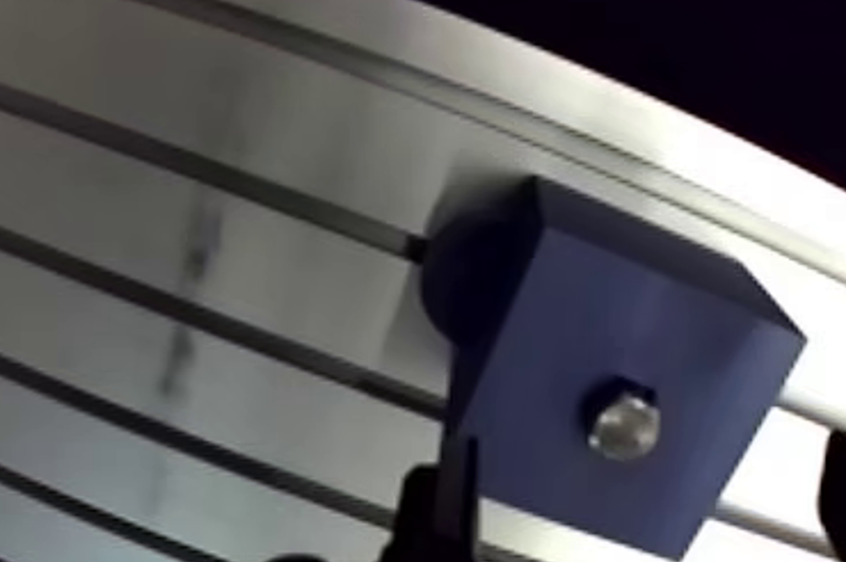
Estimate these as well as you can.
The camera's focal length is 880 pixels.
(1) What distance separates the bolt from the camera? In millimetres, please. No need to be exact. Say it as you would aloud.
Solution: two hundred eighteen millimetres
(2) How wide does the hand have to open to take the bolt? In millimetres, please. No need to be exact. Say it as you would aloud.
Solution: eighteen millimetres
